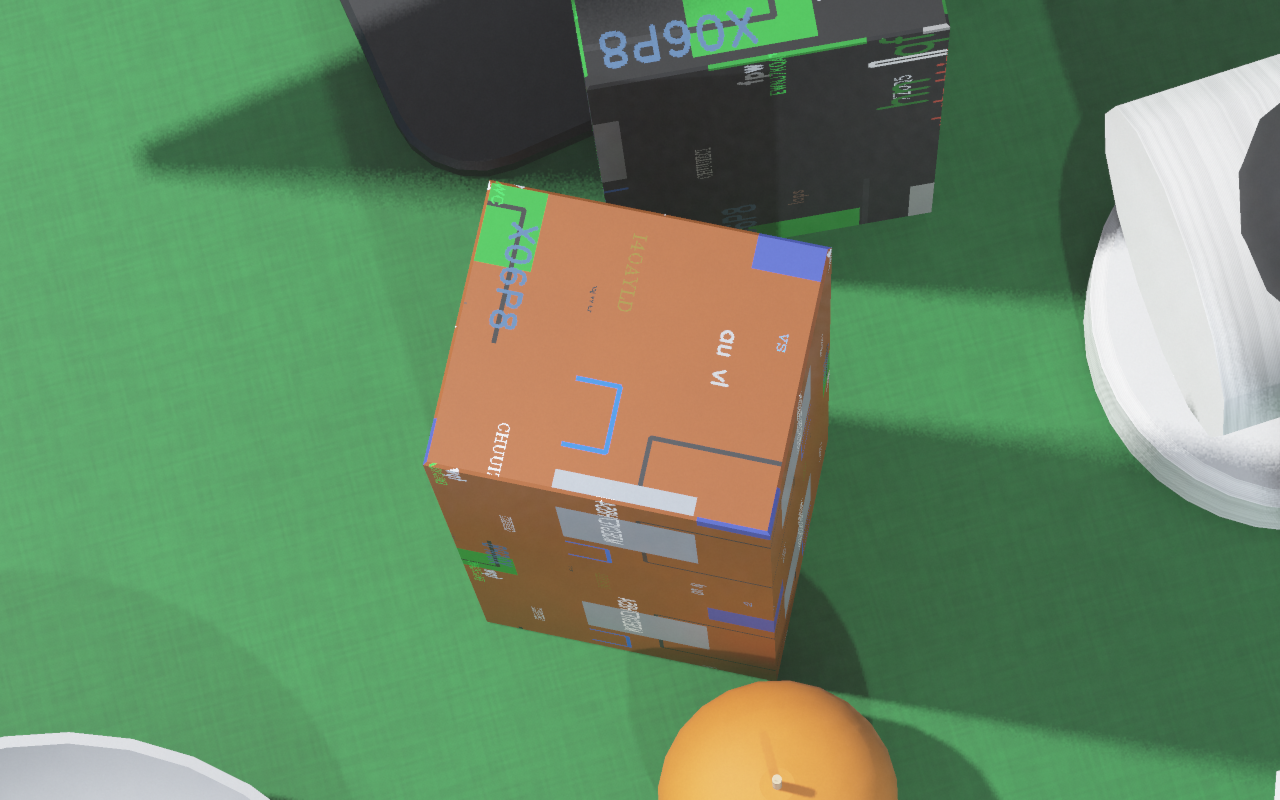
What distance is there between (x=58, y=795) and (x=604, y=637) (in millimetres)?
152

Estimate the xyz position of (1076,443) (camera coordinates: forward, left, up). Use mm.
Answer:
(1153, -120, -12)

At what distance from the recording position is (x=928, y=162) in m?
1.121

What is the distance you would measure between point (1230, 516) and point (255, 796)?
10.85 inches

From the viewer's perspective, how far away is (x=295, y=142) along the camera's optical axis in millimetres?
1182

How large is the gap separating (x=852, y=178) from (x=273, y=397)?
6.88 inches

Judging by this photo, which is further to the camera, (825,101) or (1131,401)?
(1131,401)

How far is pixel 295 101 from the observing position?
1185 mm

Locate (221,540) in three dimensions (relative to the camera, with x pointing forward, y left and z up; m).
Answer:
(1.156, 0.116, -0.039)

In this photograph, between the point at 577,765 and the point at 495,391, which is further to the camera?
the point at 577,765

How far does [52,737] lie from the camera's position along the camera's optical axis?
109.3cm

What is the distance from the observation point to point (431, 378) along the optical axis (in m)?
1.165

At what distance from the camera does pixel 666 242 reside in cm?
96.6

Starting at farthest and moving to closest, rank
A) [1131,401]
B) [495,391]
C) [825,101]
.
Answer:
[1131,401]
[825,101]
[495,391]

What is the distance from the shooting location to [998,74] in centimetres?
117.9

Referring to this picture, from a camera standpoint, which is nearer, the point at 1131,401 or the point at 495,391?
the point at 495,391

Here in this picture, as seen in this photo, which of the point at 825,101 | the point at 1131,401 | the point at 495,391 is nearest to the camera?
the point at 495,391

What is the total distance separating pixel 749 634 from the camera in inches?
42.45

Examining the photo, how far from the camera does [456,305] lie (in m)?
1.169

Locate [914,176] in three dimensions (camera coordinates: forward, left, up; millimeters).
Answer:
(1132, -74, 61)

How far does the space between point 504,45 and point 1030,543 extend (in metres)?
0.203

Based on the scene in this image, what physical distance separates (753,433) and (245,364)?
0.832 feet

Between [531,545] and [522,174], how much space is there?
0.183m
